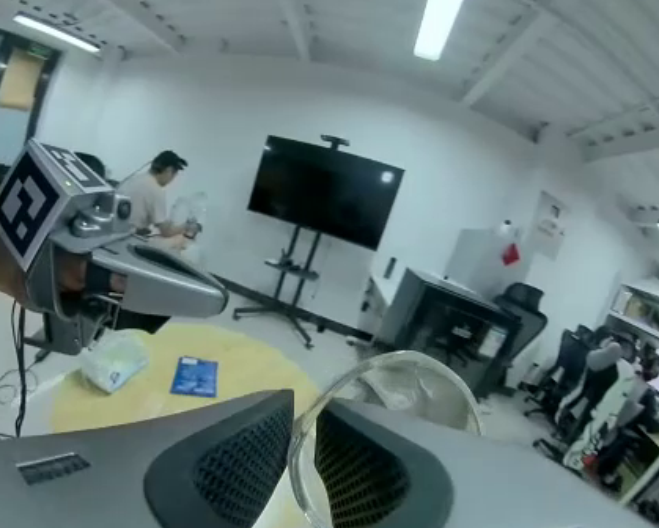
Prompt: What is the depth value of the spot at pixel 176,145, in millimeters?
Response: Its depth is about 3486mm.

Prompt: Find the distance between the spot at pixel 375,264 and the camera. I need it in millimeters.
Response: 3564mm.

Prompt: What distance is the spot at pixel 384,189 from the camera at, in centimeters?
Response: About 272.5cm.

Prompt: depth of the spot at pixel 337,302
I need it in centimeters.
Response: Roughly 367.6cm.

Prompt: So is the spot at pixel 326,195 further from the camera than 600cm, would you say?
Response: no

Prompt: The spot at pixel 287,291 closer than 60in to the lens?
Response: no

